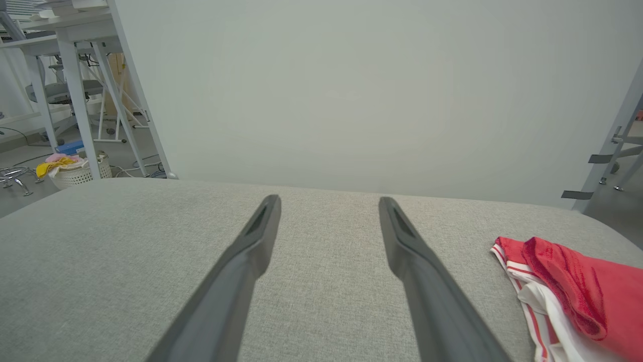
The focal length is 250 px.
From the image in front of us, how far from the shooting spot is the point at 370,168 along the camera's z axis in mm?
656

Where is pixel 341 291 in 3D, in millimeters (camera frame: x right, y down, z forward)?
(22, 115, 254)

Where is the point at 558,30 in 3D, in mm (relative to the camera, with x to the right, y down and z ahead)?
(441, -275, 431)

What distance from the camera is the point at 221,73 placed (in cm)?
64.3

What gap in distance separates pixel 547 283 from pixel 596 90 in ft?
1.575

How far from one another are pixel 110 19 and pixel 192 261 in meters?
0.865

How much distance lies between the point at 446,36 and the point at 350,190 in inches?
16.50

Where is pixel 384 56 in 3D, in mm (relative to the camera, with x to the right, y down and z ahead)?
(137, -265, 528)

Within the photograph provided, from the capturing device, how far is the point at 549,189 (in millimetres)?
564

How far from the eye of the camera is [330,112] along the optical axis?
615mm

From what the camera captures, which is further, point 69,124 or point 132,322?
point 69,124

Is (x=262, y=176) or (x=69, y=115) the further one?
(x=69, y=115)

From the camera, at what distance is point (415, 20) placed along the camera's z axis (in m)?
0.484

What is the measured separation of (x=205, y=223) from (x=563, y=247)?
0.447m

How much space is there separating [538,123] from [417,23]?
333 mm

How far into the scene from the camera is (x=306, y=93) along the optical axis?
1.998 feet

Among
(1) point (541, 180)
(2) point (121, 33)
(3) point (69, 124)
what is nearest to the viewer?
(1) point (541, 180)

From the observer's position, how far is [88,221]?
1.275 ft

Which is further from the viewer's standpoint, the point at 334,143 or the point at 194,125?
the point at 194,125

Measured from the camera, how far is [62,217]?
1.329 ft

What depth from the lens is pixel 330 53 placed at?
55.3 cm

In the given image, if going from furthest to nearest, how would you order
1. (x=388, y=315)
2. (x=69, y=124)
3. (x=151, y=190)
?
(x=69, y=124)
(x=151, y=190)
(x=388, y=315)

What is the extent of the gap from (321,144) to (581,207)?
2.145 ft
